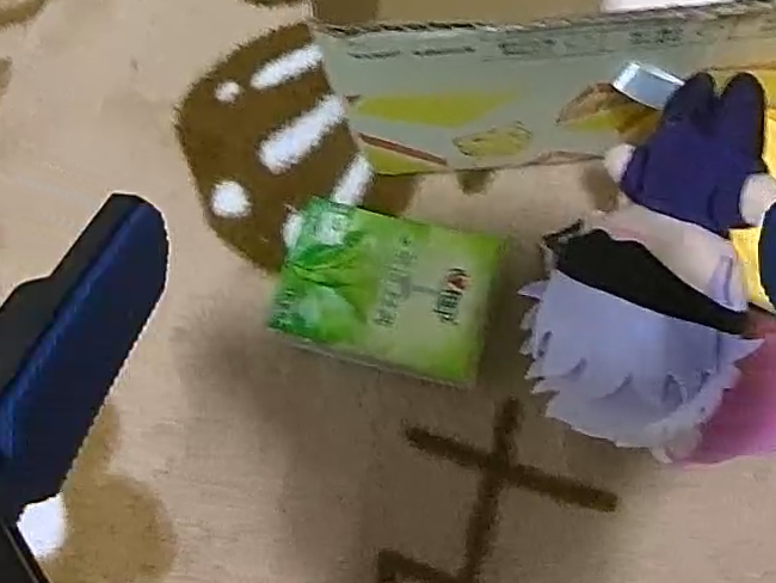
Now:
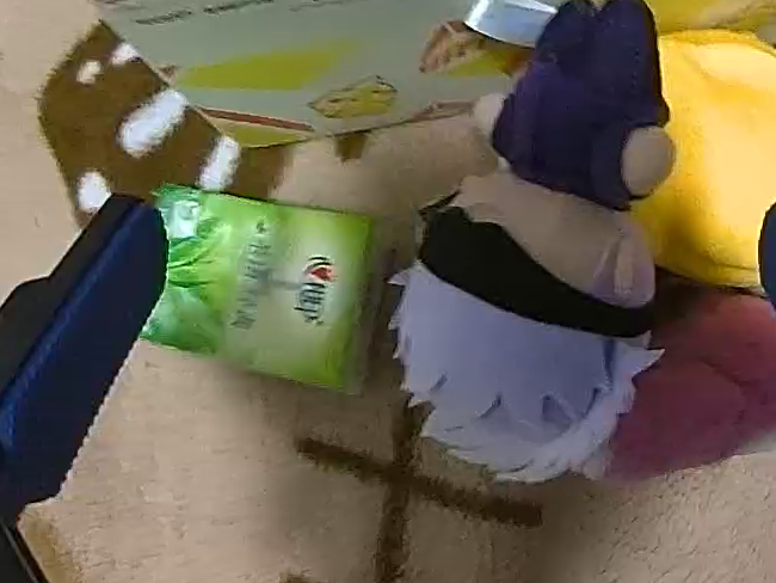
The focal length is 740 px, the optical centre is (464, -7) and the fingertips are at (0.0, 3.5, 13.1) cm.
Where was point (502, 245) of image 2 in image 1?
[642, 258]
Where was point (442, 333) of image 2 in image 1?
[582, 328]
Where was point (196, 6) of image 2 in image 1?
[406, 48]
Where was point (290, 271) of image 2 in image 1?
[430, 279]
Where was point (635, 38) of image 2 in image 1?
[751, 109]
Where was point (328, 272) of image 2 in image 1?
[463, 282]
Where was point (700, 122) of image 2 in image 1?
out of view
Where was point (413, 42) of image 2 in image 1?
[563, 97]
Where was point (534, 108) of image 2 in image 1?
[665, 156]
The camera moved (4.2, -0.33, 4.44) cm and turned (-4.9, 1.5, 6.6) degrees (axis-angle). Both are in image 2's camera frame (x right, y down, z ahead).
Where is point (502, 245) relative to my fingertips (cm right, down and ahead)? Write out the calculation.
Same point in image 1: (642, 258)
Lens distortion: too large to triangulate
Depth by eye ≈ 14.9 cm
Right of the camera ≈ 0.8 cm
Down from the camera ≈ 5.3 cm
From the fingertips = (right, down, depth) - fingertips = (0.8, 5.3, 14.9) - (0.0, 3.5, 13.1) = (0.8, 1.8, 1.8) cm
Would the fingertips close on that exact spot? no
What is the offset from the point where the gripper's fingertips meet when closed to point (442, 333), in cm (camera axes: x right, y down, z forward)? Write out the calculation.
Same point in image 1: (582, 328)
Lens distortion: too large to triangulate
Depth by eye ≈ 14.9 cm
Right of the camera ≈ -0.5 cm
Down from the camera ≈ 7.4 cm
From the fingertips = (right, down, depth) - fingertips = (-0.5, 7.4, 14.9) - (0.0, 3.5, 13.1) = (-0.5, 3.9, 1.8) cm
Would the fingertips close on that exact spot? no
